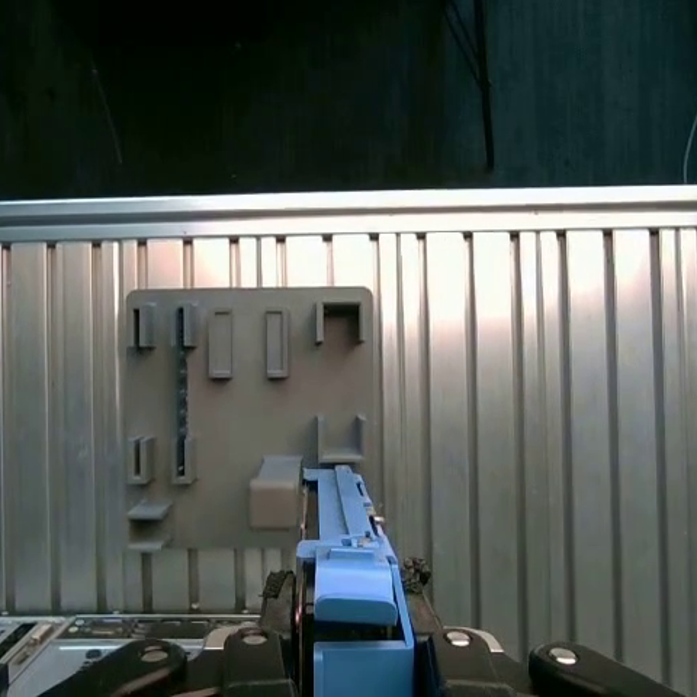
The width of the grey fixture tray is 21.0 cm.
